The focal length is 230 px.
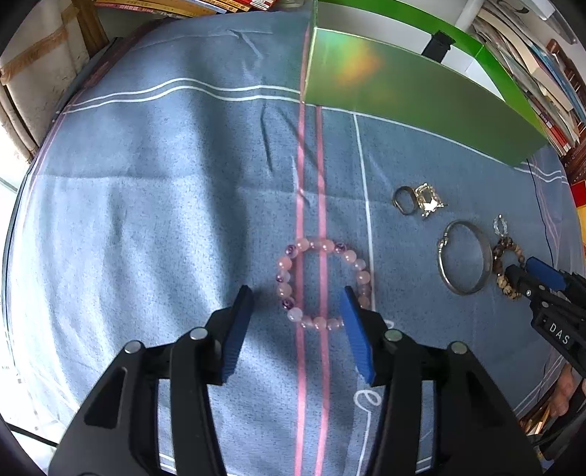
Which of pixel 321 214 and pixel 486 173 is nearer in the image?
pixel 321 214

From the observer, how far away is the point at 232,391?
11.2 centimetres

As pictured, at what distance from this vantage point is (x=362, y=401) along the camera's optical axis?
11.5 centimetres

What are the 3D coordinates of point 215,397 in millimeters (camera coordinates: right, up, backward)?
(-48, -98, -110)

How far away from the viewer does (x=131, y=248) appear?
0.130m

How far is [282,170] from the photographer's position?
0.495 ft

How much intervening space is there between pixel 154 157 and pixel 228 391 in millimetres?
172

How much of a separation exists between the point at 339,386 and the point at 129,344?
0.116 metres

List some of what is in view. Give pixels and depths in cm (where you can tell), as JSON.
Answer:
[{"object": "dark ring", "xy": [396, 199]}, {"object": "pink bead bracelet", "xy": [321, 245]}, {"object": "blue cloth", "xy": [164, 220], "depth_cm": 13.6}]

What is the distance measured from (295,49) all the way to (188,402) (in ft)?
0.960

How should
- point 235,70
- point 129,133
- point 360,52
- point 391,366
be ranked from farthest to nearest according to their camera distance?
1. point 235,70
2. point 129,133
3. point 360,52
4. point 391,366

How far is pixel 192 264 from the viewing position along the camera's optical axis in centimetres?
13.0

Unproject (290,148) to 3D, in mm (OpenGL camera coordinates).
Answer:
(-2, 64, -156)

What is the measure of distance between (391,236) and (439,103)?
0.123 meters

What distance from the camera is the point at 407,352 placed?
2.48 inches

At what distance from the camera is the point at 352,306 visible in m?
0.097

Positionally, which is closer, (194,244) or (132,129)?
(194,244)

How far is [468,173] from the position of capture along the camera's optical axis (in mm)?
167
